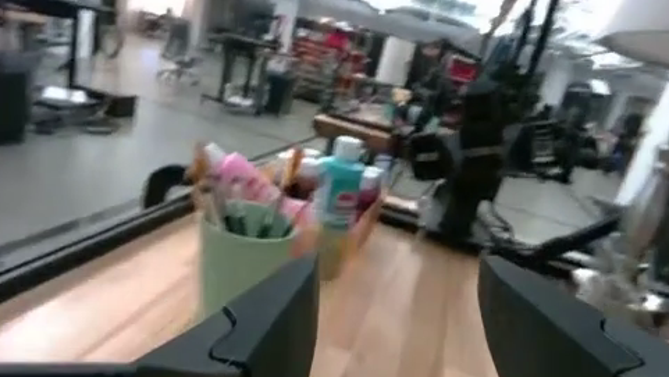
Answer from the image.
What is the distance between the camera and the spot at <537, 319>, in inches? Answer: 2.9 inches.
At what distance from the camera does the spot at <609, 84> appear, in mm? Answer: 4370 millimetres.
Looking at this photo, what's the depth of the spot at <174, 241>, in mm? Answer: 548 millimetres.
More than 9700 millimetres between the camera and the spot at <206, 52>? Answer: Nope.
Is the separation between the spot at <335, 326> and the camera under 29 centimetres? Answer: Nope.
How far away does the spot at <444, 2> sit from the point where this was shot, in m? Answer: 4.911 metres.
